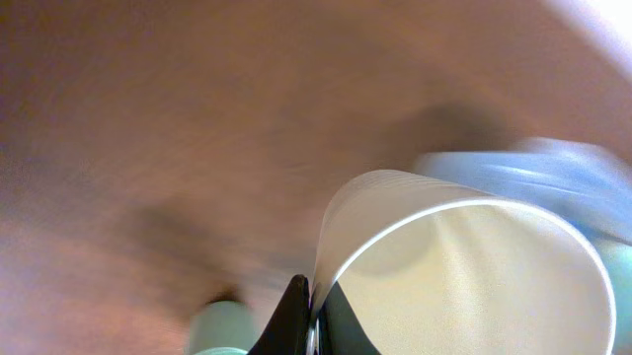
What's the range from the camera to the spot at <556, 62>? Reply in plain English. I'd say 0.348 m.
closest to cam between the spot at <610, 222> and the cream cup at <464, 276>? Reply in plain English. Going with the cream cup at <464, 276>.
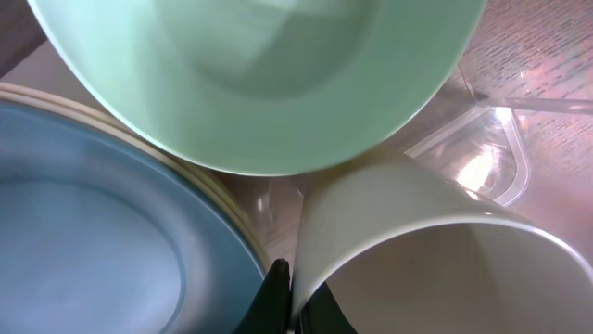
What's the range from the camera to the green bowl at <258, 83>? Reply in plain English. I'd say 0.133 m.
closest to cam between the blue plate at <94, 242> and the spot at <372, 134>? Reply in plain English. Going with the spot at <372, 134>.
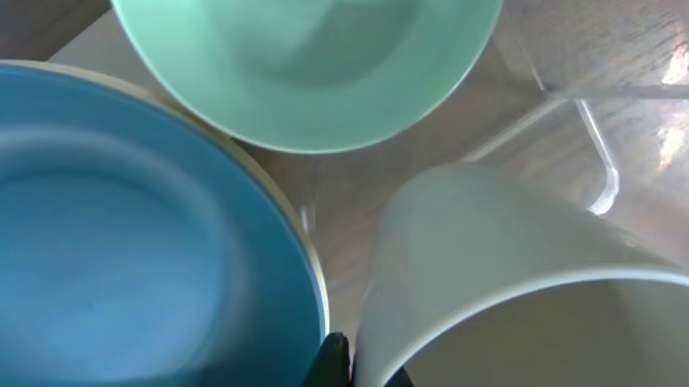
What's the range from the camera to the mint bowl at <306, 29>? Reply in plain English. I'd say 0.187 m.
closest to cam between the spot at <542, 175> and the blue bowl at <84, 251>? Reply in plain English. Going with the blue bowl at <84, 251>.
